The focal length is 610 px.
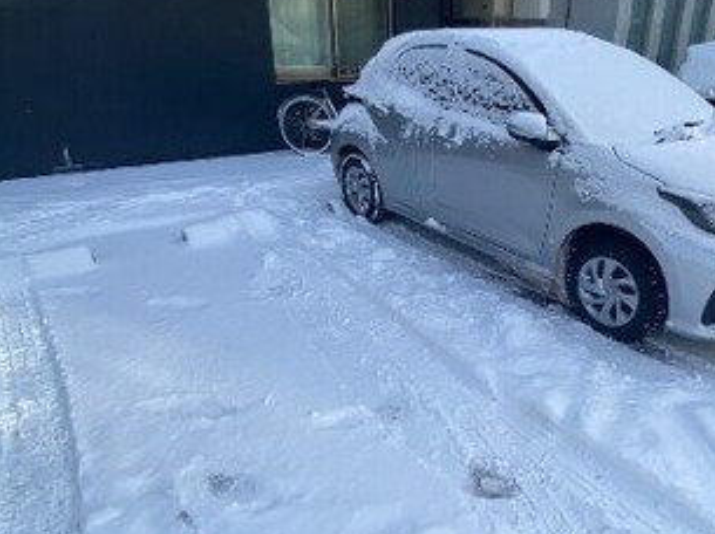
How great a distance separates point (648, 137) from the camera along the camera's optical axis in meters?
3.47

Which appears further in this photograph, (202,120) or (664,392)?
(202,120)

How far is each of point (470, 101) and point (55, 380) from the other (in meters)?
2.94

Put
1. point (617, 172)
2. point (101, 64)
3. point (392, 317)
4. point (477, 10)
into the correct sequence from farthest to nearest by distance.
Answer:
point (477, 10)
point (101, 64)
point (392, 317)
point (617, 172)

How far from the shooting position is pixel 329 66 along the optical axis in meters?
8.73

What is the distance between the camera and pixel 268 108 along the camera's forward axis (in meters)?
8.34

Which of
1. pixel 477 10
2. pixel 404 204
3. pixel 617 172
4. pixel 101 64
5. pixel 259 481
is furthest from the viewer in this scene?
pixel 477 10

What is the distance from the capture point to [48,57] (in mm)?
7020

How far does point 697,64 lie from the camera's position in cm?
741

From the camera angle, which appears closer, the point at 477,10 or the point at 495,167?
the point at 495,167

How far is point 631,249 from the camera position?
3244 millimetres

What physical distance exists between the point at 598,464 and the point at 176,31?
6859 millimetres

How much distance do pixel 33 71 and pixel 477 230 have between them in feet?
17.0

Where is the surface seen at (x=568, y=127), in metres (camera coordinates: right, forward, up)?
(1.26, 3.50, 0.83)

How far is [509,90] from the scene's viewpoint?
12.7ft

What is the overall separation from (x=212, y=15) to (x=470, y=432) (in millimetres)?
6520

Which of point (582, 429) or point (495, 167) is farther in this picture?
point (495, 167)

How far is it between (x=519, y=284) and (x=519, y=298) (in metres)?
0.22

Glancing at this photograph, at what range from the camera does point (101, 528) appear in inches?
95.2

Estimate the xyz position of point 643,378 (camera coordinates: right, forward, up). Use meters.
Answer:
(1.51, 2.99, -0.59)

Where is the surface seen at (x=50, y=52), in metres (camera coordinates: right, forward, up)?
(-3.01, 7.02, 2.17)

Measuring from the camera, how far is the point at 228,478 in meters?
2.59

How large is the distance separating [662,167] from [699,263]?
59 cm
